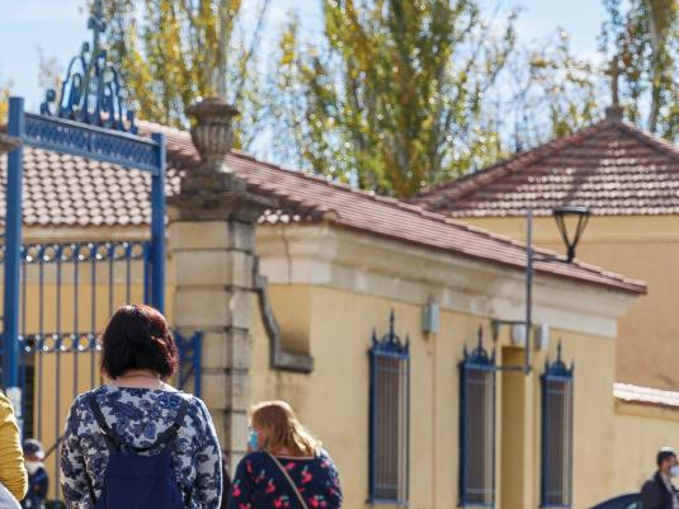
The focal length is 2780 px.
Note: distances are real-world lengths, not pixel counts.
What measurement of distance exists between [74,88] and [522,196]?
21351 millimetres

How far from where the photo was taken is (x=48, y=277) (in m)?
29.2

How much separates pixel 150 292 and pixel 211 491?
1524 cm

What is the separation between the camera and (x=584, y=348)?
37042 mm

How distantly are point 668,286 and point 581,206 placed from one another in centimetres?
201

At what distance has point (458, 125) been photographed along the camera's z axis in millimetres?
46078

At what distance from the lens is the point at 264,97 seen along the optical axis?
1986 inches

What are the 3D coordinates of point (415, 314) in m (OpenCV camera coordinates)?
(0.89, 0.70, 32.36)

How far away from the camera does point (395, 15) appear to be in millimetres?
44340

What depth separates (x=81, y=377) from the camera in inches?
1100

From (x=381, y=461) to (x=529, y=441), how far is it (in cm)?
449

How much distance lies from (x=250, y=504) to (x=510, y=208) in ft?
100

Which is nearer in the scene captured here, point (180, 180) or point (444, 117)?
point (180, 180)

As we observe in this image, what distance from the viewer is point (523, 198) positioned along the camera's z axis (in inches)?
1724

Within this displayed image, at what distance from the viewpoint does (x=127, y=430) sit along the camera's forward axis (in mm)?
9483

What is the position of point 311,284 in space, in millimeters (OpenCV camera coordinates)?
(-299, 328, 29875)

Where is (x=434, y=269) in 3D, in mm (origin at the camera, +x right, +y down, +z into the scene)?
(1123, 180, 32735)

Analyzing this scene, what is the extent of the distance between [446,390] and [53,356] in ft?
20.9

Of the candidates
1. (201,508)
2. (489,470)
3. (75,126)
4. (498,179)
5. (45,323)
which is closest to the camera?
(201,508)

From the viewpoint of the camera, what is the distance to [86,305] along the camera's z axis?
29.1m

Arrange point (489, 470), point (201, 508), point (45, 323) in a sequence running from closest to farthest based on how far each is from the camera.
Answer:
point (201, 508) → point (45, 323) → point (489, 470)

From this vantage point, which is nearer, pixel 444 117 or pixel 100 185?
pixel 100 185

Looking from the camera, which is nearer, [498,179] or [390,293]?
[390,293]
